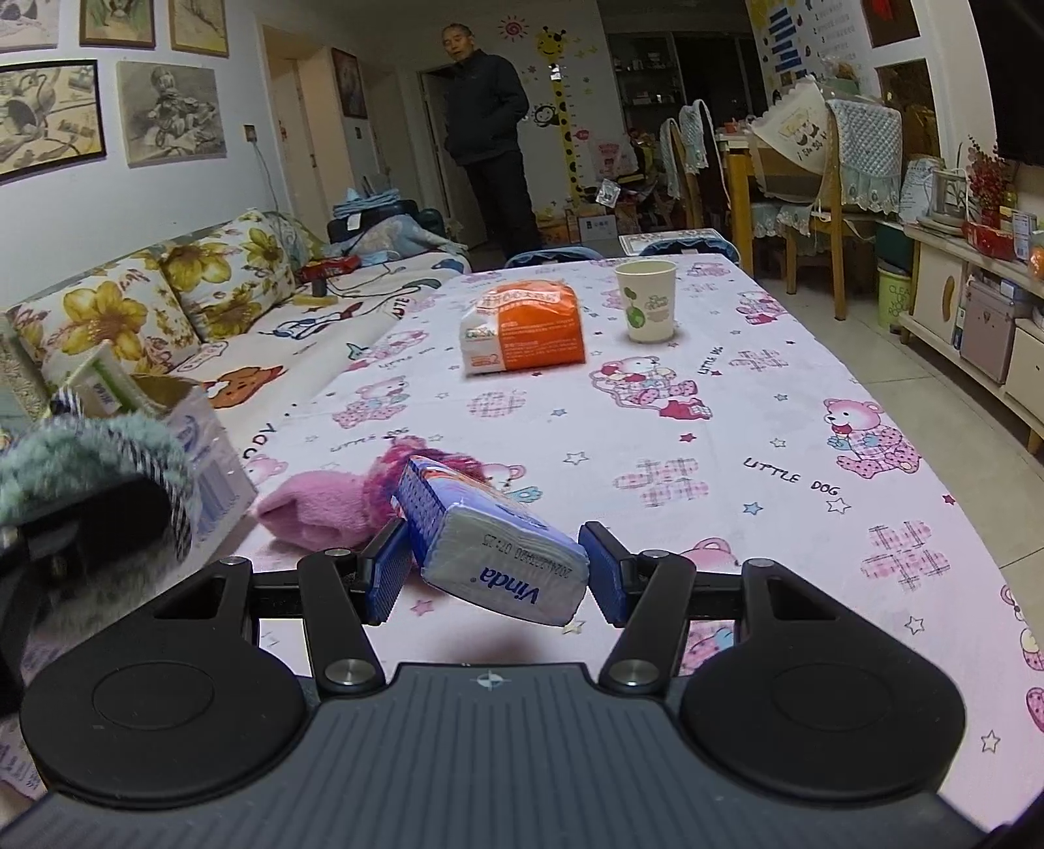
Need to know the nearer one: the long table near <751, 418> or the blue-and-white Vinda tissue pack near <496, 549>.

The blue-and-white Vinda tissue pack is closer.

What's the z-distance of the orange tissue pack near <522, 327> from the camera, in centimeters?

Somewhere near 42.2cm.

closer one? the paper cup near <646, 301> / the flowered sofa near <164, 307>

Pretty sure it's the paper cup.

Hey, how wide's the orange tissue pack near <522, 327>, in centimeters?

My estimate is 11.0cm.

